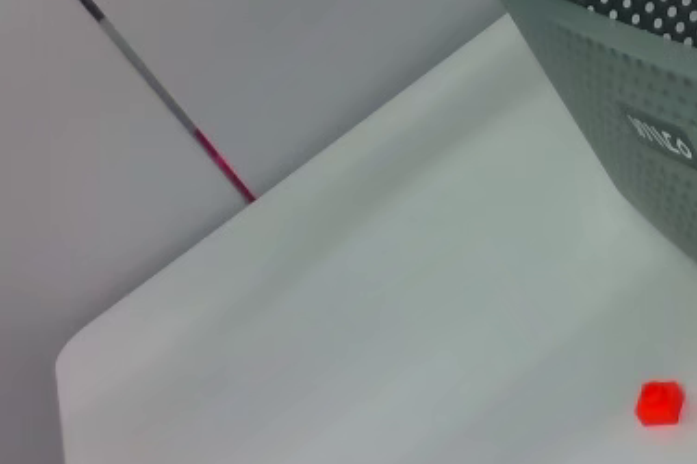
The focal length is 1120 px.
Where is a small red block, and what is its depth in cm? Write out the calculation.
Location: (658, 401)
Endpoints: (636, 403), (684, 403)
Size in the image = 684 - 636 = 48 px
Actual size ≈ 2.0 cm
Depth = focal length * actual size / size in the image = 1120 * 2.0 / 48 = 46.7 cm
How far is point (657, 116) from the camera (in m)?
0.411
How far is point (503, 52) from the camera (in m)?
0.819
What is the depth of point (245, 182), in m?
0.867
